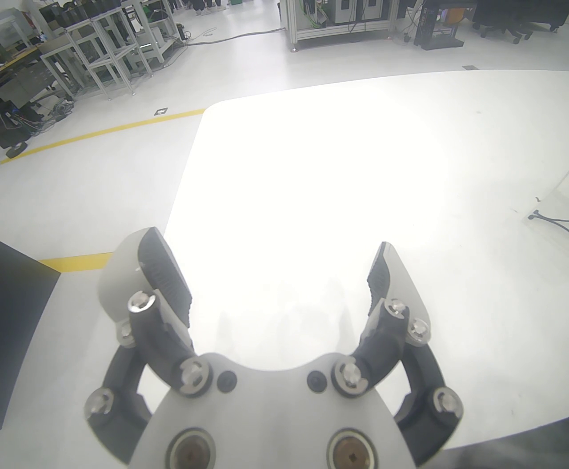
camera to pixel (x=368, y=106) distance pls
About 39.3 centimeters from the camera.

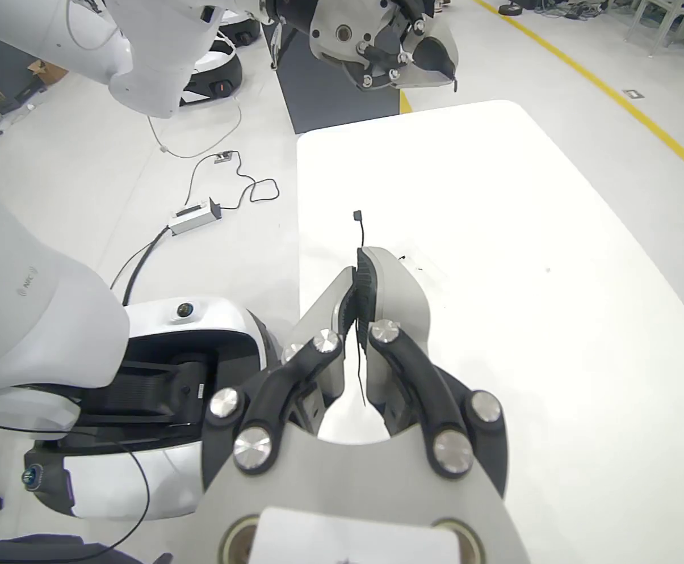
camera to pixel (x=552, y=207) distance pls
About 48.5 centimeters from the camera.

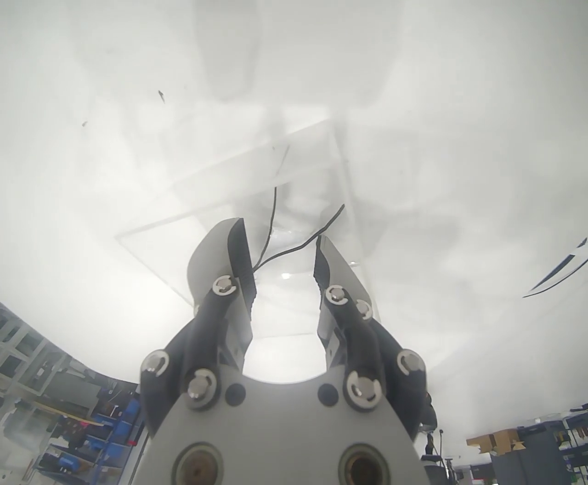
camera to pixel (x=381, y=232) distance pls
About 12.0 centimeters from the camera.

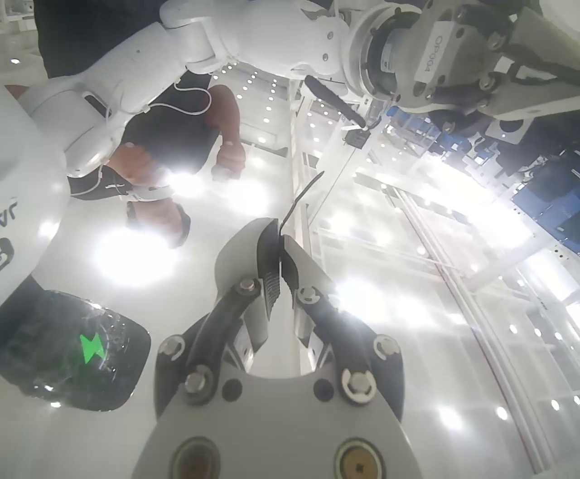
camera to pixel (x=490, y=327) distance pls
About 544.5 centimeters from the camera.

